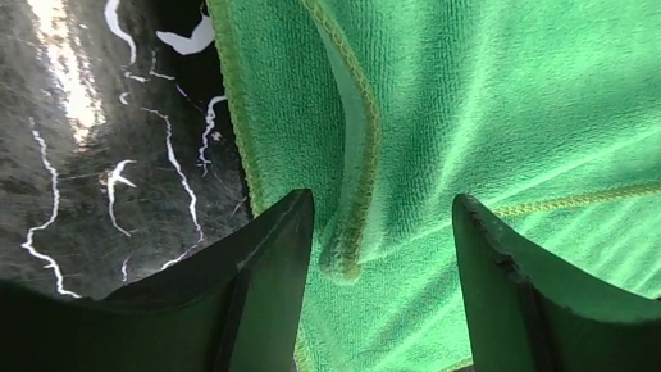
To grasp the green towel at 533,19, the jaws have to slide right.
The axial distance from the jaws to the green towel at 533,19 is 5.6 centimeters.
